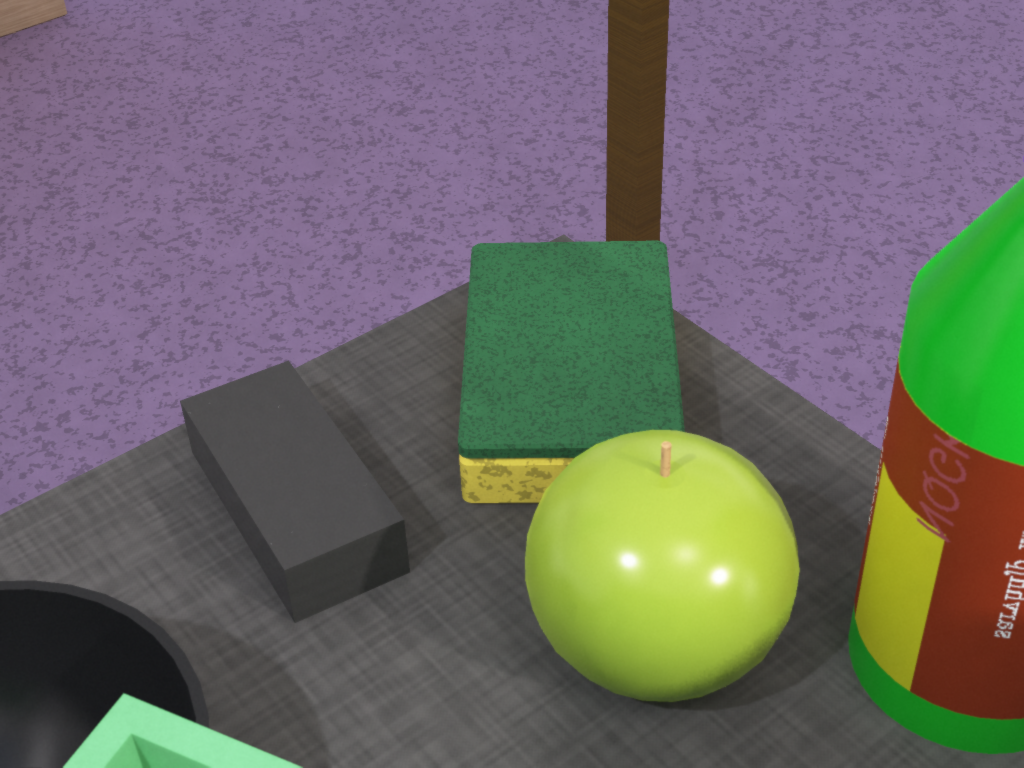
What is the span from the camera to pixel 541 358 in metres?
0.478

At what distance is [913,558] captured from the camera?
0.363 meters

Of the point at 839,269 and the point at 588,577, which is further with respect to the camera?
the point at 839,269

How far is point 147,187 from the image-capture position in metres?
2.052

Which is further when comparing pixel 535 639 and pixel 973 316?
pixel 535 639

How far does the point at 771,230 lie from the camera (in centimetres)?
192.7

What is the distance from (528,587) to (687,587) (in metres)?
0.051

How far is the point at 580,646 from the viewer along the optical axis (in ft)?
1.242

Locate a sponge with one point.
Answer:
(561, 359)

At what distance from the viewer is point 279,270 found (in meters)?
1.896

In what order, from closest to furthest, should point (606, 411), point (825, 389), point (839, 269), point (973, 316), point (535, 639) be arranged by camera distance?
1. point (973, 316)
2. point (535, 639)
3. point (606, 411)
4. point (825, 389)
5. point (839, 269)

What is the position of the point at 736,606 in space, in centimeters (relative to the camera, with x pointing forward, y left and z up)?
(36.8, -5.6, -5.5)

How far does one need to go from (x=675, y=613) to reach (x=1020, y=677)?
88 millimetres

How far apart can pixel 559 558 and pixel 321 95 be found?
1.932 m

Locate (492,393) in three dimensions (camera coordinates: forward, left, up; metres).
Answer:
(0.466, 0.006, -0.003)

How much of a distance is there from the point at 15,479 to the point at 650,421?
1.309 meters

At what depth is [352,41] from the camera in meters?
2.351

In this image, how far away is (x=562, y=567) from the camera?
376mm
